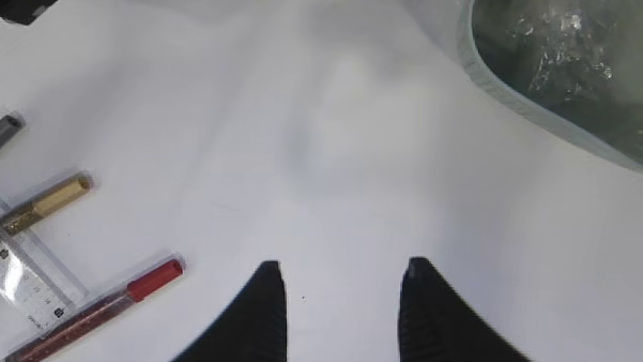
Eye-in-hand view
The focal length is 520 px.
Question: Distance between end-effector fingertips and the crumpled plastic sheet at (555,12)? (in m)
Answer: about 0.233 meters

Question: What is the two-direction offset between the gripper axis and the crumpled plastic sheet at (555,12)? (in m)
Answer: 0.123 meters to the right, 0.029 meters up

